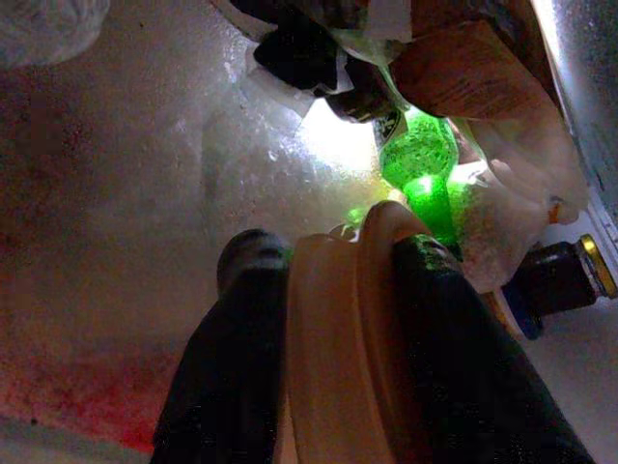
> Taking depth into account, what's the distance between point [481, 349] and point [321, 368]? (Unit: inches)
1 in
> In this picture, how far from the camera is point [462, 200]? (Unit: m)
0.31 m
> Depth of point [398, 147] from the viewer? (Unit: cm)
31 cm
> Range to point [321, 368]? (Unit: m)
0.07 m
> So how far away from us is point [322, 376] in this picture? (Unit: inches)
3 in
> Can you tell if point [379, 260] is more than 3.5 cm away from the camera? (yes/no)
yes
